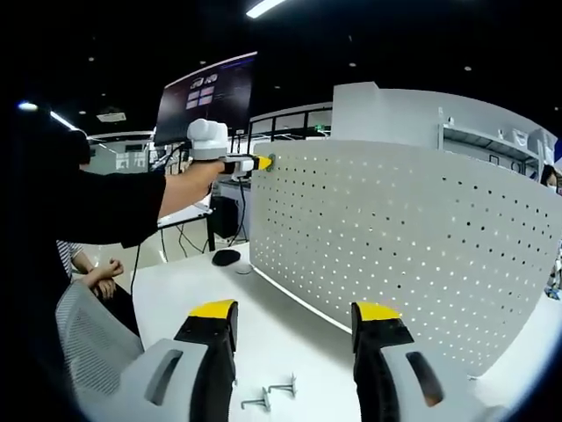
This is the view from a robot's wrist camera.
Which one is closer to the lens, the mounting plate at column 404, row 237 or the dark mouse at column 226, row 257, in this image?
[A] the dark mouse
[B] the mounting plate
B
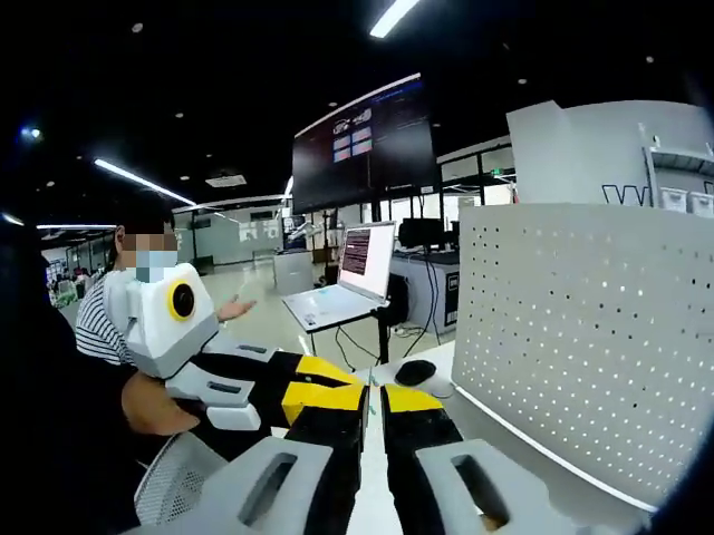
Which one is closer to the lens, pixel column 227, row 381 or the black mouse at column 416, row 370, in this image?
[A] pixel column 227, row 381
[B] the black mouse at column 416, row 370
A
